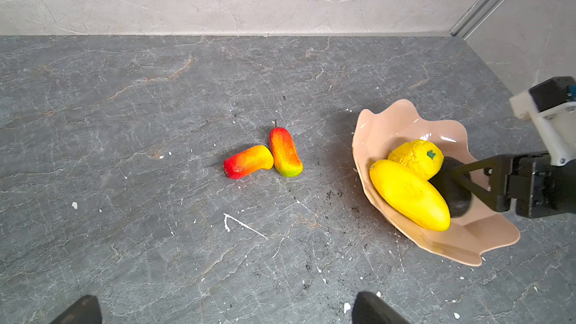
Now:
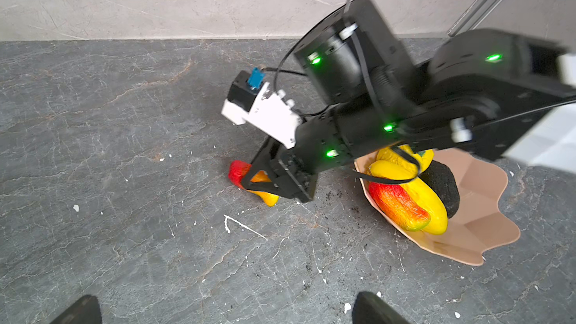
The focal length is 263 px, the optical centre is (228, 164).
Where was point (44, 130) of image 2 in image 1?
[42, 126]
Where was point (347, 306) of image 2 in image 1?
[346, 306]
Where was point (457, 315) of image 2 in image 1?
[457, 316]
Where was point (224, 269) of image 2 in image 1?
[223, 268]
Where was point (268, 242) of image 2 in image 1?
[268, 241]
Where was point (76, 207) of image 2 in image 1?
[74, 204]
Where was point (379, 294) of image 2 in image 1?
[378, 294]
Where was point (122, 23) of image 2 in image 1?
[121, 18]
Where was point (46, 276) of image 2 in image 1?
[44, 274]
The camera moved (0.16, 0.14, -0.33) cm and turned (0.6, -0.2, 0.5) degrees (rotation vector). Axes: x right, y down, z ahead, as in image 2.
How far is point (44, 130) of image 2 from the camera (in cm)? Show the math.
Same point in image 1: (42, 126)
Lens distortion: small
Corrected for the turn = (42, 126) rotated by (-0.6, 0.2, -0.5) degrees = (43, 131)
Parallax in x = 43 - 44 = -1 px, too small to triangulate
Depth ~ 40.3 cm
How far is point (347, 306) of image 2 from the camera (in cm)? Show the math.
Same point in image 1: (346, 306)
Lens distortion: small, but non-square pixels can throw off triangulation
Depth ~ 34.4 cm
